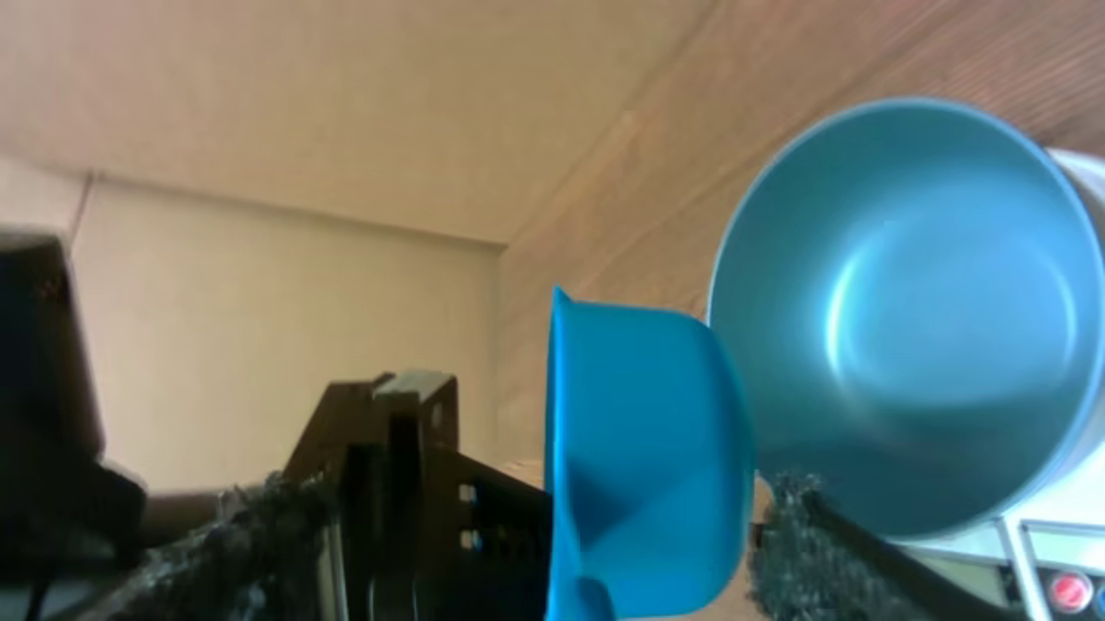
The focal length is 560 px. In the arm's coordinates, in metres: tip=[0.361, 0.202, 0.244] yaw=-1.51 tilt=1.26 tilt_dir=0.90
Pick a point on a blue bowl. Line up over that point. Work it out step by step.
Blue bowl: at (903, 313)
Going straight down, the gripper lands at: (1050, 494)
Offset right in the image ≈ -0.075 m
Offset up in the image ≈ 0.077 m
Image right, in the arm's axes = (cos(yaw), sin(yaw)) = (cos(-1.51), sin(-1.51)) = (0.061, -0.998)
Image up, in the arm's axes = (-sin(yaw), cos(yaw)) = (0.998, 0.061)
Move = offset right × image right + offset up × image up = -0.075 × (0.061, -0.998) + 0.077 × (0.998, 0.061) = (0.072, 0.080) m
Target = tip + move = (0.361, 0.202) + (0.072, 0.080) = (0.433, 0.282) m
Length of the move = √(0.072² + 0.080²) = 0.108 m
Lined up before the move (within 0.02 m)? 0.108 ≥ 0.02, so no
